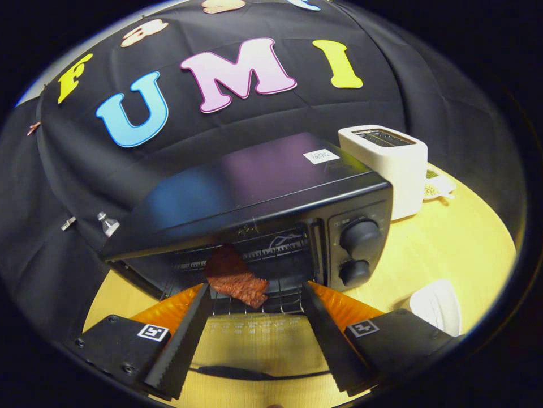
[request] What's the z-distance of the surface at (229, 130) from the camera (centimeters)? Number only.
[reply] 60.1
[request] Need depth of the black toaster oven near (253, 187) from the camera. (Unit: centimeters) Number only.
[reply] 16.0
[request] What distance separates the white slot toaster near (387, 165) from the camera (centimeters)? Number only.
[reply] 25.0
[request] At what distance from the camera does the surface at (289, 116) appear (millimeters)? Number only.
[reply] 594
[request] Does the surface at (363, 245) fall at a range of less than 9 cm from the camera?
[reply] no
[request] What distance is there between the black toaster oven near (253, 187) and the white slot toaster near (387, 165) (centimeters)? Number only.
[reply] 22.8
